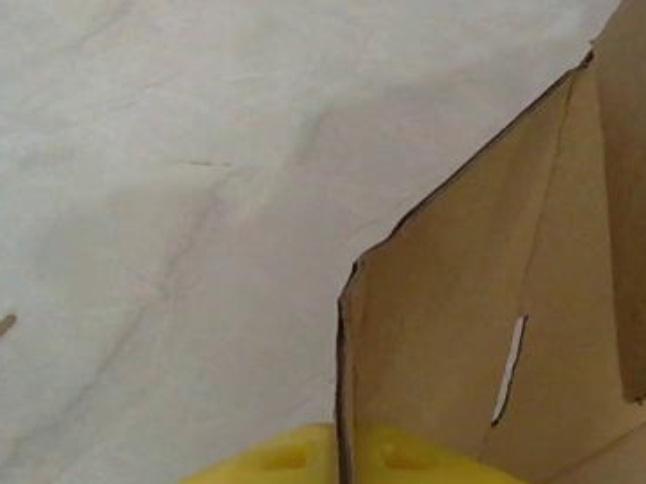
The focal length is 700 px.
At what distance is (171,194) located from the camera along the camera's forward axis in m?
0.30

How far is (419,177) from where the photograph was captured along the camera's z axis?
31.1 centimetres

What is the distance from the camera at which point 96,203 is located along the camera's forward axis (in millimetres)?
292

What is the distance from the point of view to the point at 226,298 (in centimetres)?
26.9

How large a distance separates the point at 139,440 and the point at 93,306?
0.183 feet

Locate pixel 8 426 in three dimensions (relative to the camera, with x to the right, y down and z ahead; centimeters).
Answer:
(-10.4, 6.1, 23.6)

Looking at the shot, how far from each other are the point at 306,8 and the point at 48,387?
9.43 inches

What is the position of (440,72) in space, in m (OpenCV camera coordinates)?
(0.060, -0.087, 0.353)

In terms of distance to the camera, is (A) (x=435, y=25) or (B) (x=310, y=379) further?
(A) (x=435, y=25)

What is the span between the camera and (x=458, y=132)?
1.077 feet

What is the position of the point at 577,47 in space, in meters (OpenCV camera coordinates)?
(0.140, -0.107, 0.373)

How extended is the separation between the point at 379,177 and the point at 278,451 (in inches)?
9.19

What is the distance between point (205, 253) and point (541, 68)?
204 millimetres

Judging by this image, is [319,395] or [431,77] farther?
[431,77]

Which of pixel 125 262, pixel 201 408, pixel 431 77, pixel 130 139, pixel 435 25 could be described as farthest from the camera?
pixel 435 25

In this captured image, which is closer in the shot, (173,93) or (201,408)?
(201,408)

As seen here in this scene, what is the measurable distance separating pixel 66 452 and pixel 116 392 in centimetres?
2.4

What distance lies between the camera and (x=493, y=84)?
350 millimetres

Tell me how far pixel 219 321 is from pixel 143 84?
138mm

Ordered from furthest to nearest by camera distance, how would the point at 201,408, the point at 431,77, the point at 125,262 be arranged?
the point at 431,77, the point at 125,262, the point at 201,408

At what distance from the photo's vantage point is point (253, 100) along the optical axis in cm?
33.4

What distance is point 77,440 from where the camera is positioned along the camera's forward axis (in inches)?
9.24

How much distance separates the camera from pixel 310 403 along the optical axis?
246 millimetres
